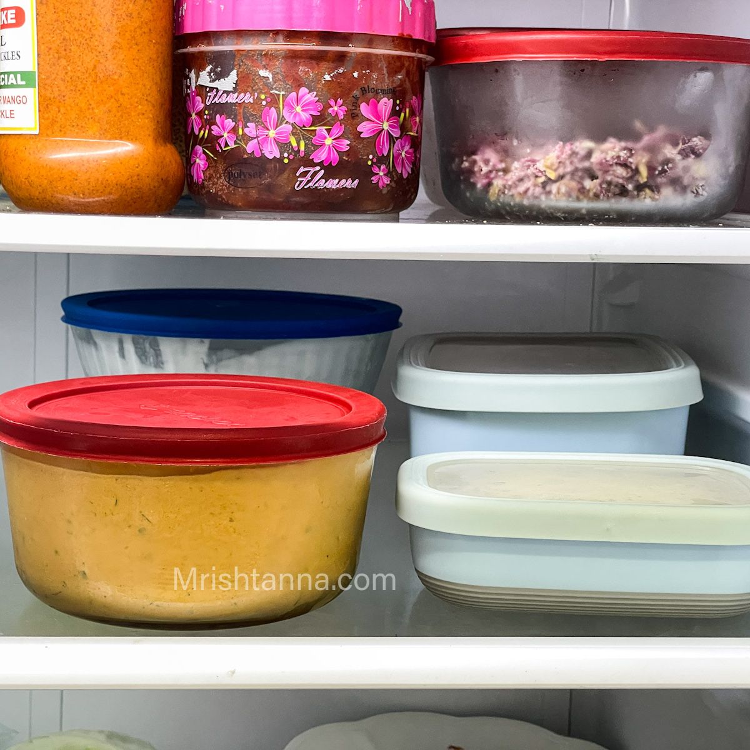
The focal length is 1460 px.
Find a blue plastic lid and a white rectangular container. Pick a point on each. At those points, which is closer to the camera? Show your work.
Blue plastic lid: at (230, 312), depth ≈ 82.1 cm
White rectangular container: at (547, 394), depth ≈ 74.0 cm
Depths: 74.0 < 82.1
Answer: white rectangular container
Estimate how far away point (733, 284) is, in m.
0.790
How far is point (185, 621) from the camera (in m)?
0.644
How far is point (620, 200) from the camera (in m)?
0.683
